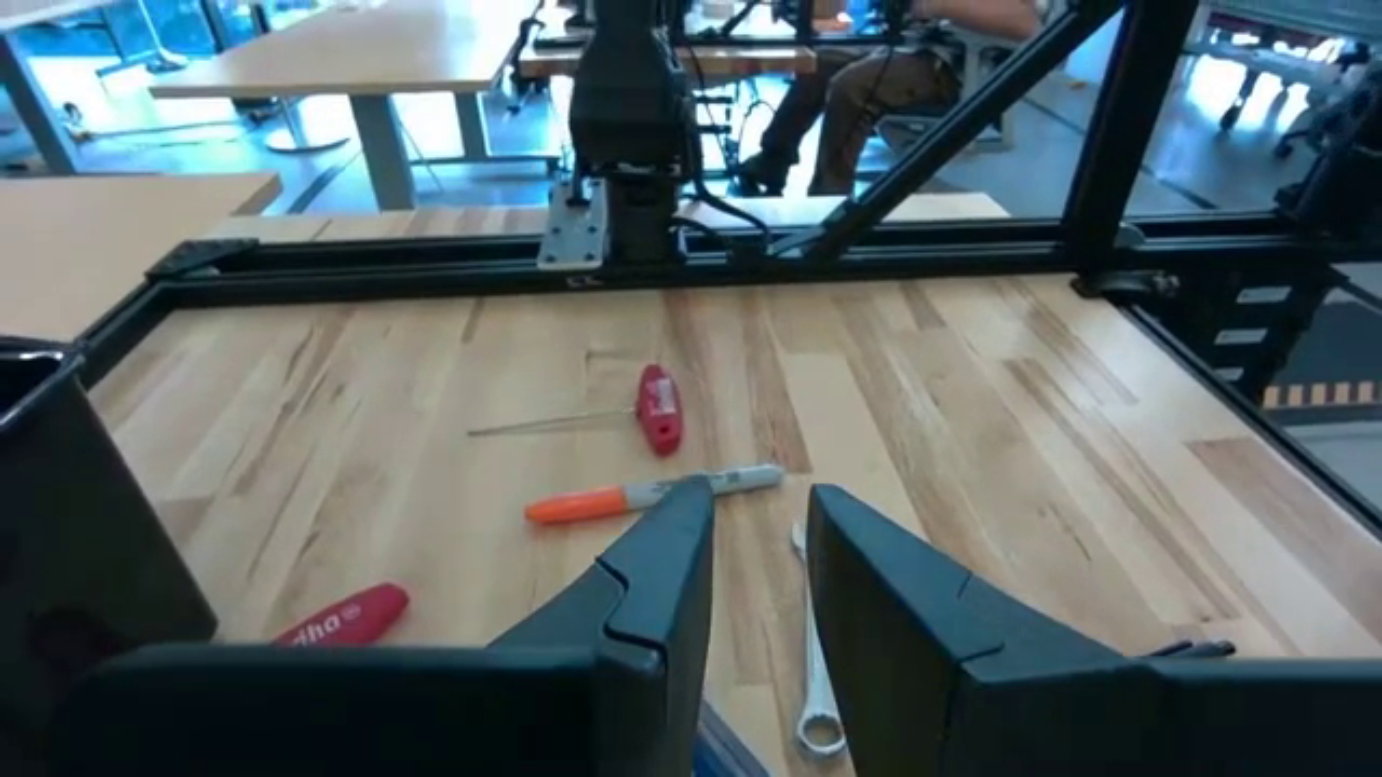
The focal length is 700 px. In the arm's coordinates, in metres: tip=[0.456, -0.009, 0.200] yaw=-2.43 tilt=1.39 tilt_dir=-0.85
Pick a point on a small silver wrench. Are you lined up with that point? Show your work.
Small silver wrench: at (817, 721)
Where the gripper would land if lowered vertically: below the picture
Error right in the picture ≈ 0.030 m
Error up in the picture ≈ 0.089 m
Picture right, in the arm's axes = (cos(yaw), sin(yaw)) = (cos(-2.43), sin(-2.43)) = (-0.757, -0.653)
Picture up, in the arm's axes = (-sin(yaw), cos(yaw)) = (0.653, -0.757)
Move = error right × picture right + error up × picture up = 0.030 × (-0.757, -0.653) + 0.089 × (0.653, -0.757) = (0.035, -0.087) m
Goal = tip + move = (0.456, -0.009) + (0.035, -0.087) = (0.491, -0.096) m
Distance to move = √(0.035² + (-0.087)²) = 0.094 m
Lined up (within 0.02 m)? 0.094 ≥ 0.02, so no
